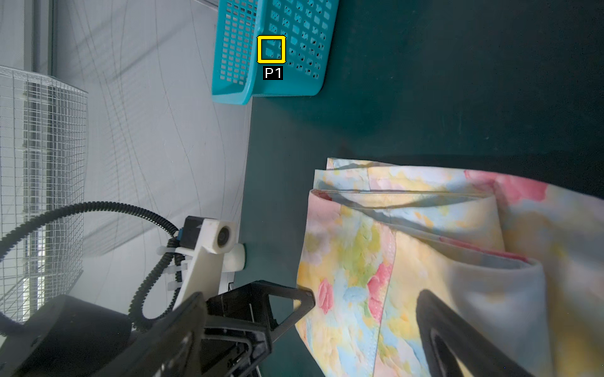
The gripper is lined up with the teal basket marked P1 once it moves 0.035 m to the left and 0.106 m up.
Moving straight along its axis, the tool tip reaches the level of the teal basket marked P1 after 0.193 m.
